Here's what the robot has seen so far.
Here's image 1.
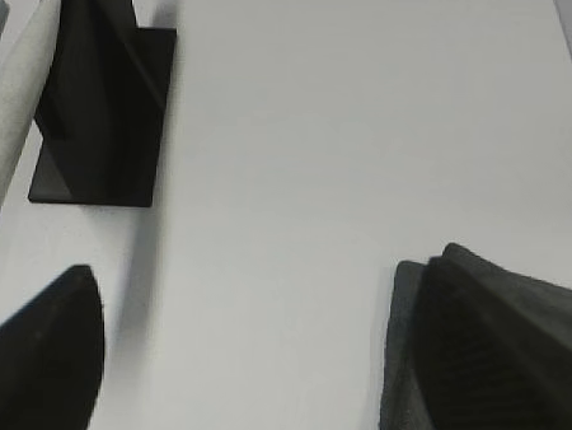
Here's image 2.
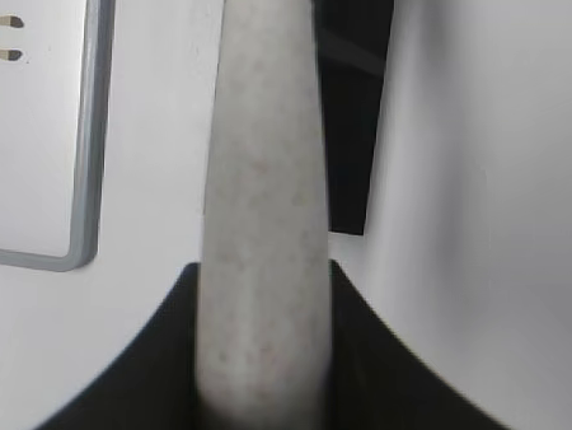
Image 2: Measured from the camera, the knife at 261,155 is 8.7 cm away.
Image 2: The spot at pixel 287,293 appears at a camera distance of 8.6 cm.
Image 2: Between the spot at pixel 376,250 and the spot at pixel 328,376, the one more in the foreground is the spot at pixel 328,376.
